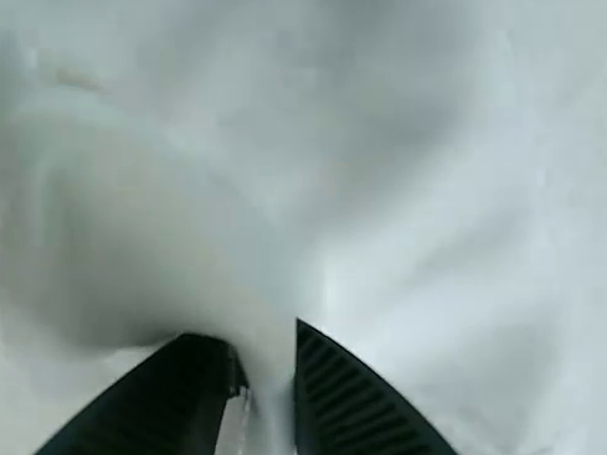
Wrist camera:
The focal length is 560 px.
The depth of the surface at (472,441) is 17.3cm.
Relative to the camera, the fabric seen at (251,110) sits at a depth of 13.8cm.
The Euclidean distance from the surface at (269,384) to the fabric seen at (251,110) measures 6.7cm.
The surface at (150,306) lies at roughly 14.3cm from the camera.
